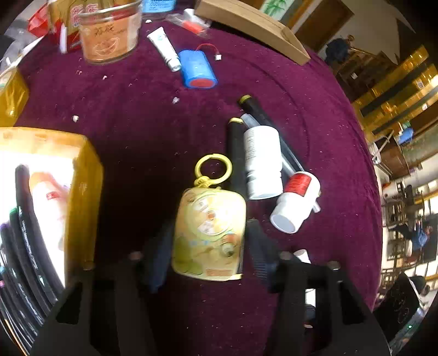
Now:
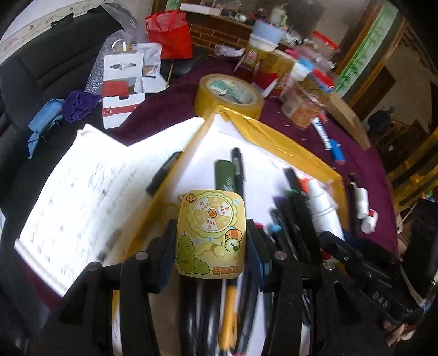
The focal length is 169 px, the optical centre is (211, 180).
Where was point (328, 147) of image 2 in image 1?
[176, 66]
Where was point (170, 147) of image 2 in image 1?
out of view
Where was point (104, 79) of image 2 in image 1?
out of view
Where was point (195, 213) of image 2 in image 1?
moved
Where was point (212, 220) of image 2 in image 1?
moved
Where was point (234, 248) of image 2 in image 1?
moved
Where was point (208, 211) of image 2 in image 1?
moved
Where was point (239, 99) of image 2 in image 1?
out of view
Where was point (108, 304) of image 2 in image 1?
on the gripper
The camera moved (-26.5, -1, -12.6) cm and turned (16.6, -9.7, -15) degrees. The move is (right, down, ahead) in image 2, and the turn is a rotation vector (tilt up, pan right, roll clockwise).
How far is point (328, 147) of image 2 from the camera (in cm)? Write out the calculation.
Same point in image 1: (176, 66)
Lens distortion: too large to triangulate
Estimated depth ≈ 33.0 cm
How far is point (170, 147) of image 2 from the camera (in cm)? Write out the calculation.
Same point in image 1: out of view, so can't triangulate
Estimated depth ≈ 19.6 cm
